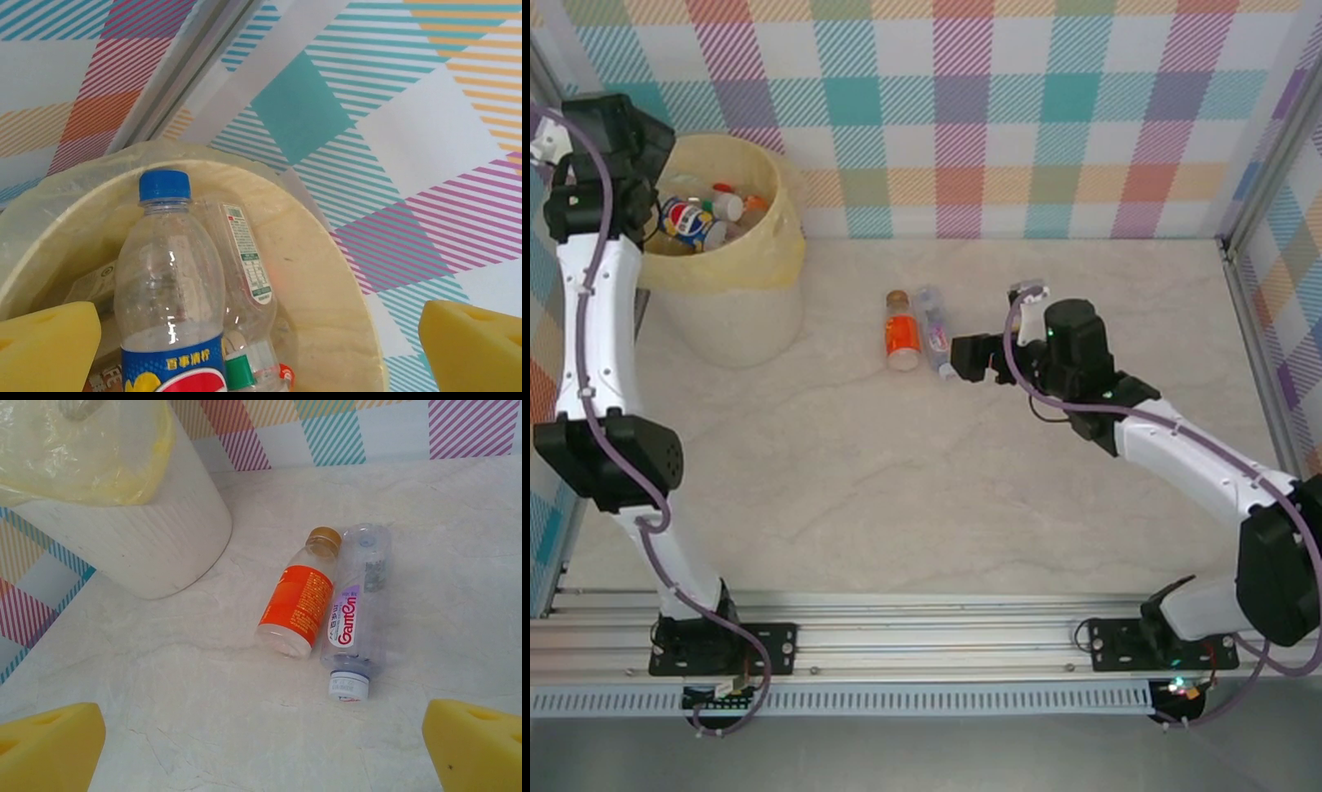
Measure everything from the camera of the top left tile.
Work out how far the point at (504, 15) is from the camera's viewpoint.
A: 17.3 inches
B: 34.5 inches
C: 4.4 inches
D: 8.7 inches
D

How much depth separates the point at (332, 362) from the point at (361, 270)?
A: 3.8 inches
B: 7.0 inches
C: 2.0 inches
A

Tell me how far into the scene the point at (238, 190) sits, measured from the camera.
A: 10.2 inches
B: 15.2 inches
A

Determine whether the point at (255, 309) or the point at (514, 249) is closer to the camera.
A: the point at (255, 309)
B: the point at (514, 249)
A

